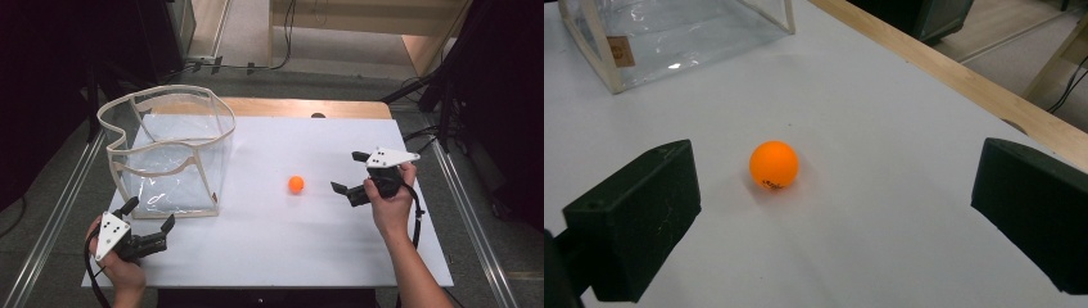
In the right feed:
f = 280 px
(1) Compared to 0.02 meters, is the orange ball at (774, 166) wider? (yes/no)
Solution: Yes.
